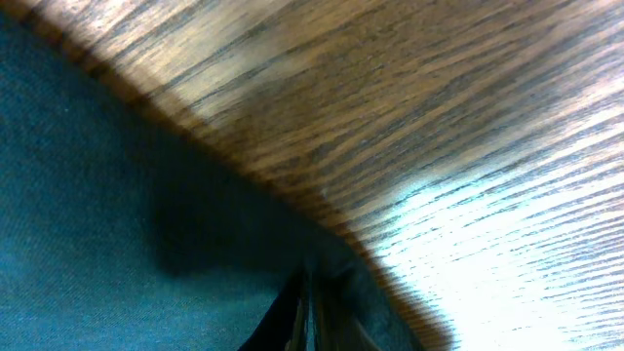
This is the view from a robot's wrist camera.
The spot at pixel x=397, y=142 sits 2.9 inches from the camera.
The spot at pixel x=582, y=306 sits 3.5 inches from the camera.
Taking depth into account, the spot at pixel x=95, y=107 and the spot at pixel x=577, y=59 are 4.1 inches apart.
